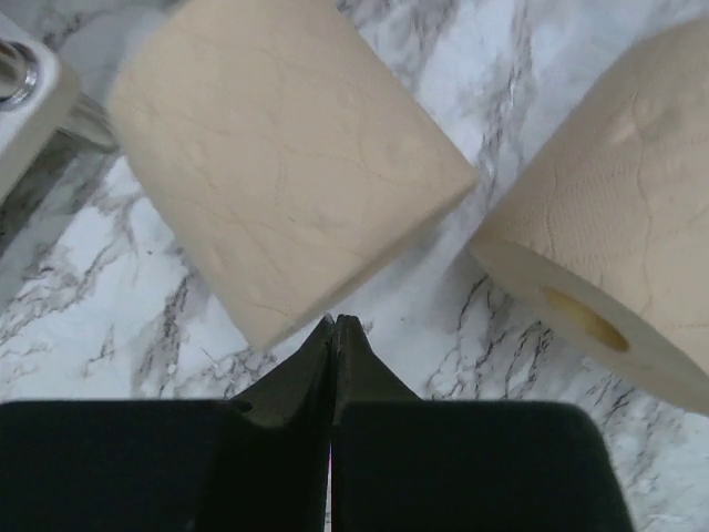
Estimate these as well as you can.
Lateral offset, tool tip to the shelf leg at pixel (x=22, y=78)? Answer in cm. Left 13.8 cm
How much more must the gripper move forward for its fingers to be level with the shelf leg at pixel (x=22, y=78)? Answer in cm. Around 10.4 cm
